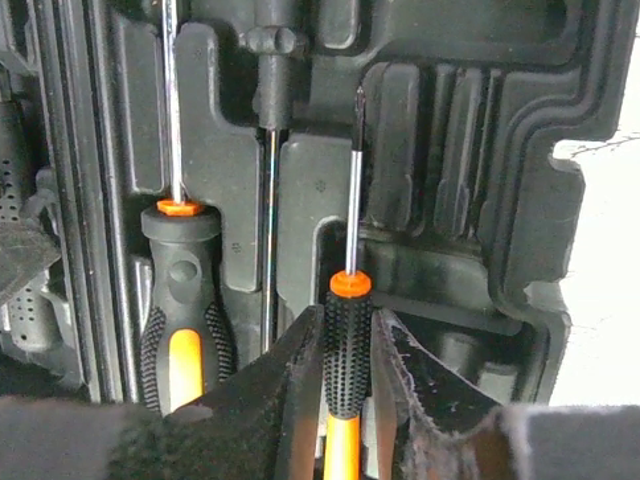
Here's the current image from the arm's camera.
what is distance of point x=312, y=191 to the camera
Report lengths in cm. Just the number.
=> 14.6
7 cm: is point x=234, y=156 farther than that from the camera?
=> yep
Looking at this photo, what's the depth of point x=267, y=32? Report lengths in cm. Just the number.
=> 13.5
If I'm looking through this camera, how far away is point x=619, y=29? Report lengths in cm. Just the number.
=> 9.9
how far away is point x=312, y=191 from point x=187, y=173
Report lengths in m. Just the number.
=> 0.043
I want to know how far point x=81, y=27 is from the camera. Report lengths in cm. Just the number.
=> 15.5
